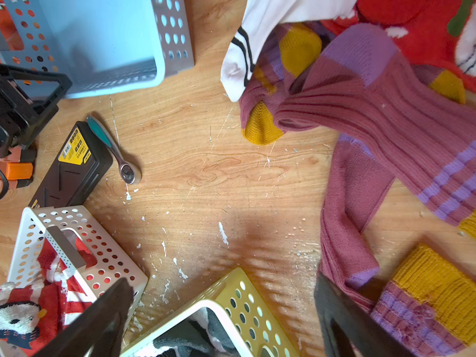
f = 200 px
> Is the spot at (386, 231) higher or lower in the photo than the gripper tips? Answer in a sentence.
In the photo, the spot at (386, 231) appears higher than the gripper tips.
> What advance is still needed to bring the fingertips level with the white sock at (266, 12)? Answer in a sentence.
Measured along the approach axis, the fingertips are short of the white sock at (266, 12) by 13.2 cm.
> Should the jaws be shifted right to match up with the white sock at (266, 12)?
Yep
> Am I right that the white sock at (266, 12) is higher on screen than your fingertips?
Yep.
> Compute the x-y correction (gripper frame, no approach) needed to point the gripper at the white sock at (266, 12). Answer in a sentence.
Aligning the claw with the white sock at (266, 12) in the gripper's frame takes 3.2 cm right and 12.3 cm up.
